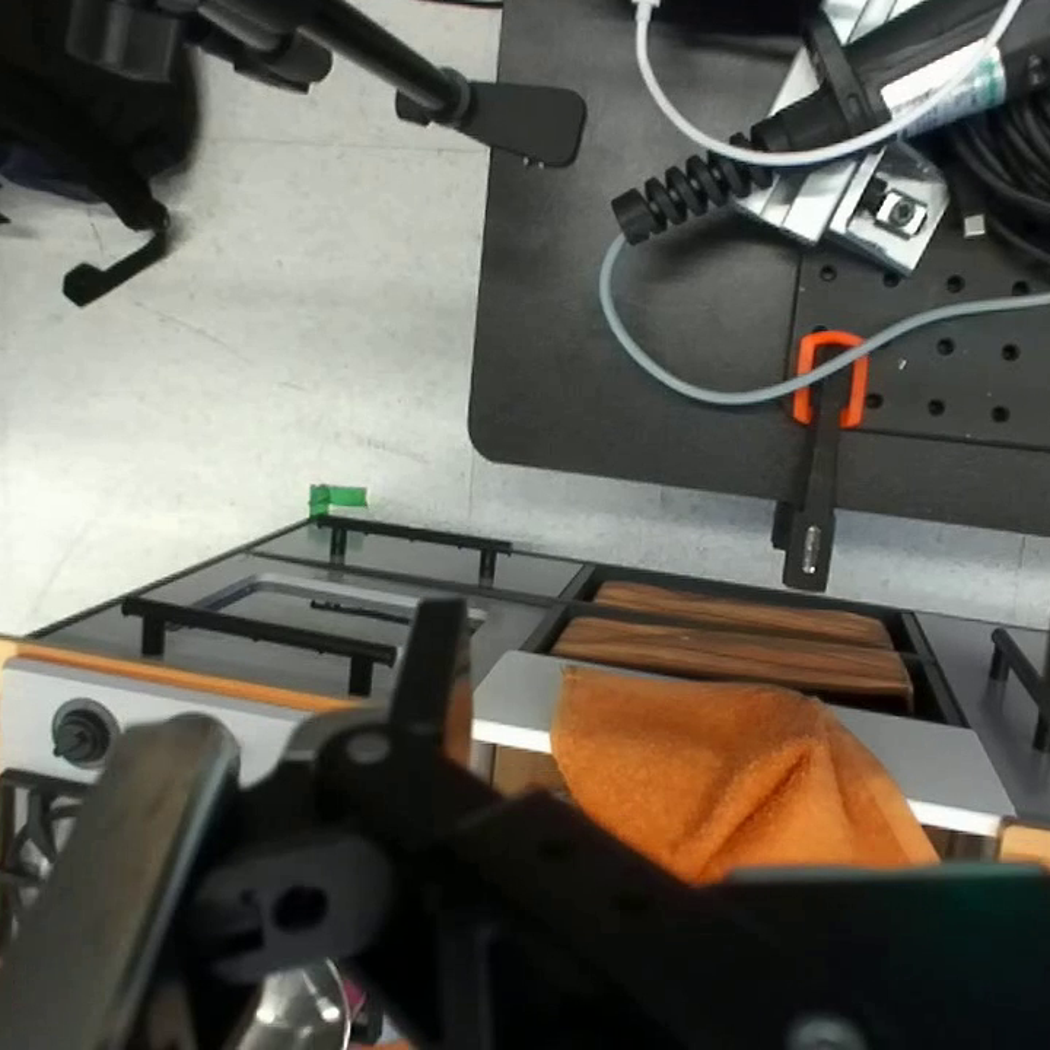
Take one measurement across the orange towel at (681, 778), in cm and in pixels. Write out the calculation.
Real size ~ 22.4 cm
Edge pixels: (556, 766), (907, 801)
Apparent size = sqrt((907 - 556)**2 + (801 - 766)**2) = 353 px
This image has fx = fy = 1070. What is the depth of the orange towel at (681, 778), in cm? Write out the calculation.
Distance from the camera = focal length * real size / apparent size = 1070 * 22.4 / 353 = 67.9 cm
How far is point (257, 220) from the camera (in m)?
1.21
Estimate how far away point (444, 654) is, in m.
0.13
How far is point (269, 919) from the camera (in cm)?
10.9
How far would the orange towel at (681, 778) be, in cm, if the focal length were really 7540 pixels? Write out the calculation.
Distance from the camera = focal length * real size / apparent size = 7540 * 22.4 / 353 = 478.5 cm
